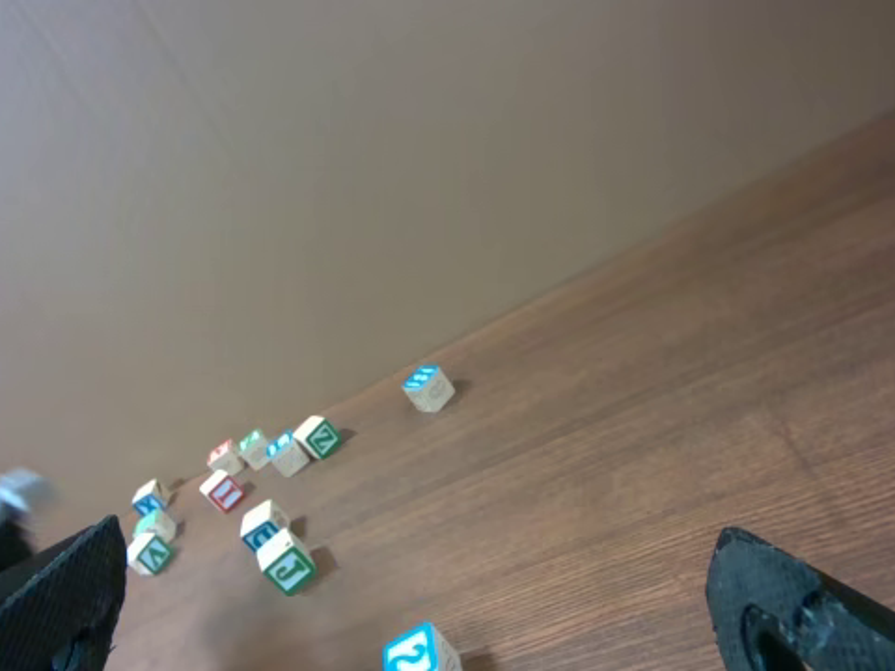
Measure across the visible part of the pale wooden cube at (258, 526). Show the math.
Real size ≈ 3.6 cm
Edges: (243, 537), (281, 511)
Apparent size = √((281 − 243)² + (537 − 511)²) = 46 px
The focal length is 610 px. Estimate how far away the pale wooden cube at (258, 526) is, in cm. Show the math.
Distance from the camera = focal length × real size ÷ apparent size = 610 × 3.6 ÷ 46 = 47.7 cm
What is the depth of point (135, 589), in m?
0.590
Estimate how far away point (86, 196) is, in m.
0.606
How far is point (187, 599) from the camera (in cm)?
52.0
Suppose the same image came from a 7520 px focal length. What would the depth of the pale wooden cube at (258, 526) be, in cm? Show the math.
Distance from the camera = focal length × real size ÷ apparent size = 7520 × 3.6 ÷ 46 = 588.5 cm
